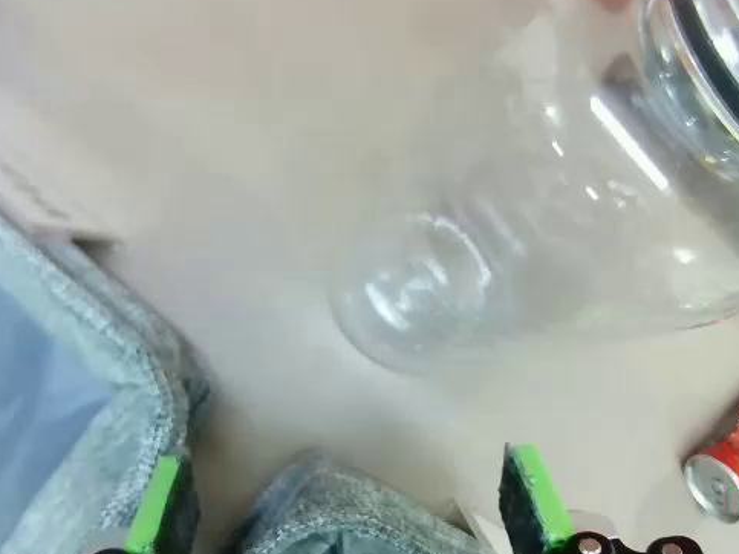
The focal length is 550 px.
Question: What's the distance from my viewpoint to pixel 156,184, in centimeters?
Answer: 25.2 cm

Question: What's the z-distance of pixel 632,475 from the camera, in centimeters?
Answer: 28.0 cm

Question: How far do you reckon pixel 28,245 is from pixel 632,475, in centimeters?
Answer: 31.3 cm

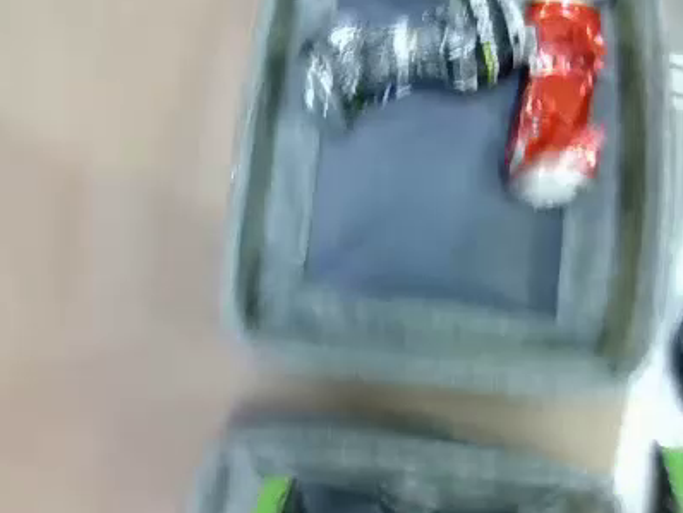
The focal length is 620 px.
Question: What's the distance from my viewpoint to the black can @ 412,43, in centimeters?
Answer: 36.5 cm

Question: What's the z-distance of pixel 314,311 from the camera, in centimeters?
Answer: 36.0 cm

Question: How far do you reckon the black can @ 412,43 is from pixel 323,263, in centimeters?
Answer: 14.5 cm

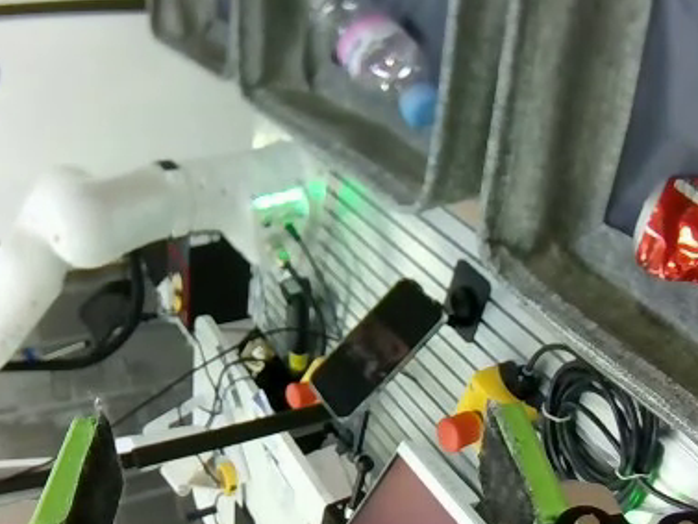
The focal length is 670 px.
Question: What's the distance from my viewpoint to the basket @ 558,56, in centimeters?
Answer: 35.1 cm

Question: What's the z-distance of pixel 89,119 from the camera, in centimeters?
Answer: 154.8 cm

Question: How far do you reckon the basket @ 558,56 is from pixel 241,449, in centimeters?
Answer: 97.6 cm

